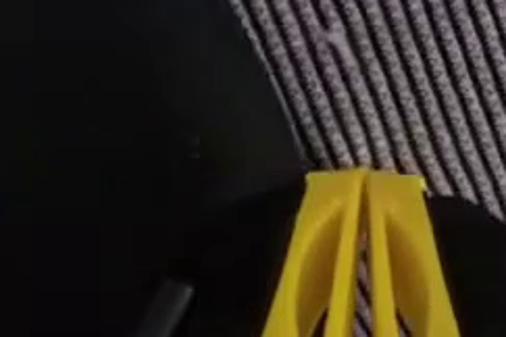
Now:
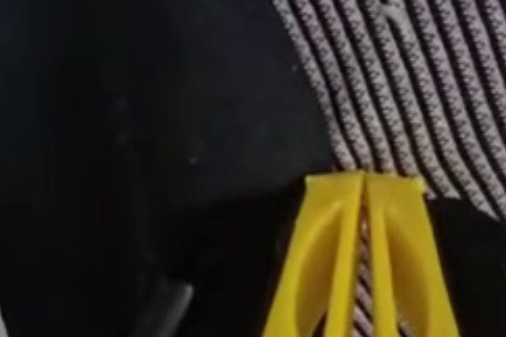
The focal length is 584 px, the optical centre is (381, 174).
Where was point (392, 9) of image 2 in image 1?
[333, 35]
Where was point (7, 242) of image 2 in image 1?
out of view
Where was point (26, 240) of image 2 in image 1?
out of view
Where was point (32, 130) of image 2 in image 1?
out of view
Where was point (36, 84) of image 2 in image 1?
out of view
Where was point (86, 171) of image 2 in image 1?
out of view
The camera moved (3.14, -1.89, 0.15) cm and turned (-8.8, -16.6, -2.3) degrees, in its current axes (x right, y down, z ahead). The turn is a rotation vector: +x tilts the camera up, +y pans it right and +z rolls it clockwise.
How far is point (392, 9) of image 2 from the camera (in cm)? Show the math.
Match in image 1: (333, 35)
Lens distortion: small
Corrected for the turn = (333, 35) rotated by (8.8, 16.6, 2.3) degrees = (514, -67)
Parallax in x = 514 - 392 = 122 px
Pixels from centre = 514 - 381 = 133 px
Depth = (focal length * move right - pixels from centre * move ahead) / parallax = (584 * 3.14 - 133 * 0.15) / 122 = (1833.76 - 19.95) / 122 = 1813.81 / 122 = 14.9 cm
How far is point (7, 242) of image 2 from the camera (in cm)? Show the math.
Match in image 1: out of view, so can't triangulate
Depth by eye ~ 24.0 cm
